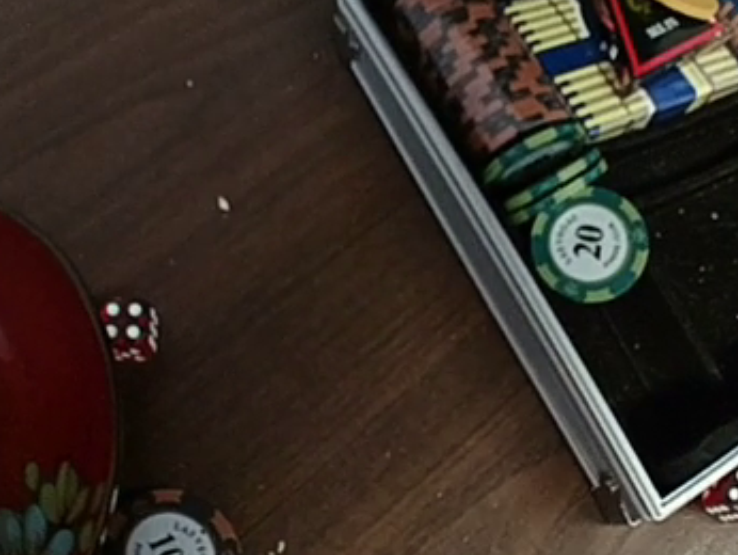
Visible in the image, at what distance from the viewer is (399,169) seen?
254 millimetres

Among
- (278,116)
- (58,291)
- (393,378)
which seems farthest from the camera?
(278,116)

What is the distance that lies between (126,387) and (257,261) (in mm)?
59

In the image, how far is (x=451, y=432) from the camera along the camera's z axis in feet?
0.717

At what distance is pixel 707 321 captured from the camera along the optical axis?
0.238 m

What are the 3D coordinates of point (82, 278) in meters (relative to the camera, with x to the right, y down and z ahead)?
(-0.086, 0.001, 0.203)

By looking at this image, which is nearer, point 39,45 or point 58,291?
point 58,291

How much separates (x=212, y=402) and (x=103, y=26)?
0.159 metres

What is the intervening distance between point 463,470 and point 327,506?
4.3cm

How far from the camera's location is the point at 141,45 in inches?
10.36

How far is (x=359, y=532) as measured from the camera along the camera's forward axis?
204mm

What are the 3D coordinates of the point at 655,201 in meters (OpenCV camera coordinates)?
(0.103, -0.027, 0.244)

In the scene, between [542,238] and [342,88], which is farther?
[342,88]

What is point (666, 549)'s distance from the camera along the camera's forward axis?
0.209 meters

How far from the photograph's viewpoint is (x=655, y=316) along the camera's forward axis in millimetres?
226

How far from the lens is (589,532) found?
210 mm

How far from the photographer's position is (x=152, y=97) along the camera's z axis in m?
0.255

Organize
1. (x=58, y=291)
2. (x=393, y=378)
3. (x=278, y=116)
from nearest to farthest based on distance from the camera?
(x=58, y=291), (x=393, y=378), (x=278, y=116)

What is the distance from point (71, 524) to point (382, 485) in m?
0.092

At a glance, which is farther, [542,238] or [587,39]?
[587,39]

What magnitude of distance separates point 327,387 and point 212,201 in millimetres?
75

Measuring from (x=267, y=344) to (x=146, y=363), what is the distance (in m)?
0.039

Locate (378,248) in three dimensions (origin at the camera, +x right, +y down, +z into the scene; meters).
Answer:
(0.003, -0.010, 0.241)
